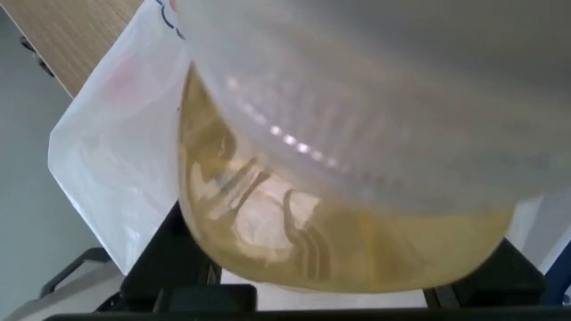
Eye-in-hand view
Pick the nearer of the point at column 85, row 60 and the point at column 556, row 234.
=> point at column 556, row 234
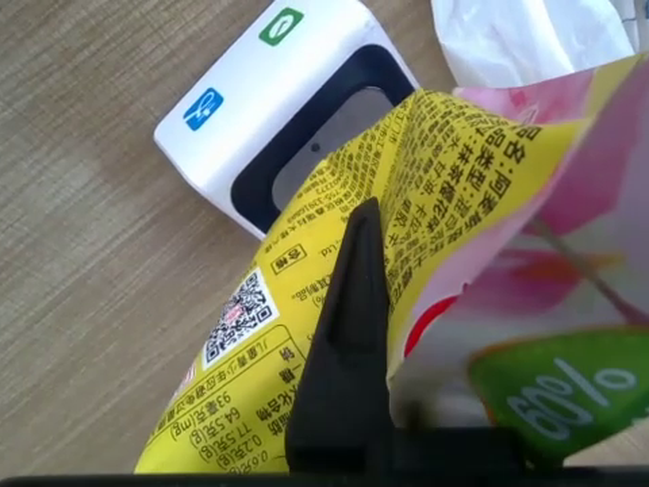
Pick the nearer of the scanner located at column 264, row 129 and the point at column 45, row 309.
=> scanner located at column 264, row 129
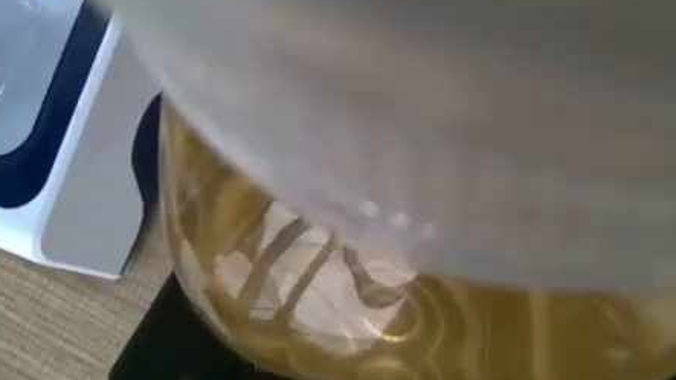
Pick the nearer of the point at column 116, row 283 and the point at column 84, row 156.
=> point at column 84, row 156
